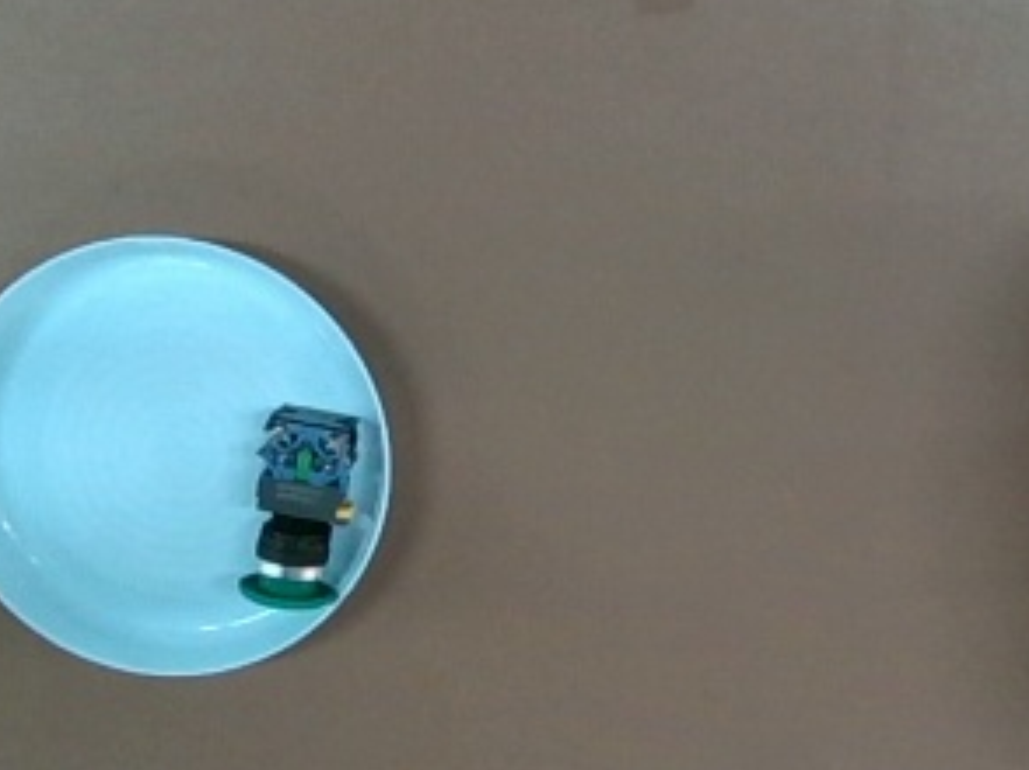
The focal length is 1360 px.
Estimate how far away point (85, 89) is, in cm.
54.7
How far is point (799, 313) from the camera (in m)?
0.564
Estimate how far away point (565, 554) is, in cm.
58.0
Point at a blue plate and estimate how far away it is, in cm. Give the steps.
Pixel: (78, 470)
Endpoints: (85, 655), (243, 258)
Size in the image = sqrt((243 - 85)^2 + (655 - 258)^2) = 427 px
Physical size ≈ 18.0 cm
Distance = focal length * physical size / size in the image = 1360 * 18.0 / 427 = 57.3 cm
